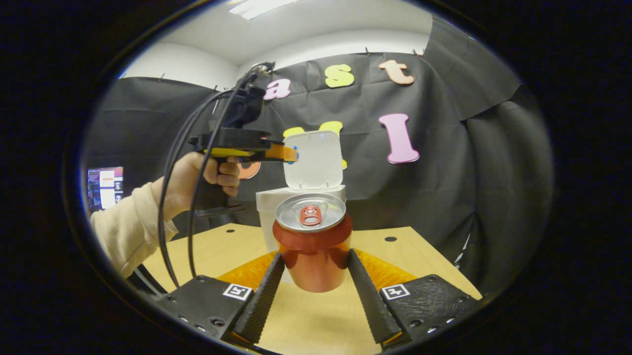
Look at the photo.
1. Determine the distance from the wooden desk at <424, 256> to the raised lid at <316, 160>.
Options: 5.1 centimetres | 24.1 centimetres | 11.1 centimetres | 52.5 centimetres
52.5 centimetres
2. What distance is there between the white bin at <269, 202> and the point at <404, 95>?
Options: 90.2 centimetres | 42.0 centimetres
90.2 centimetres
3. Distance from camera to the point at <380, 213> minus distance to the wooden desk at <424, 256>: what is it?
Options: 34.3 centimetres | 50.3 centimetres
34.3 centimetres
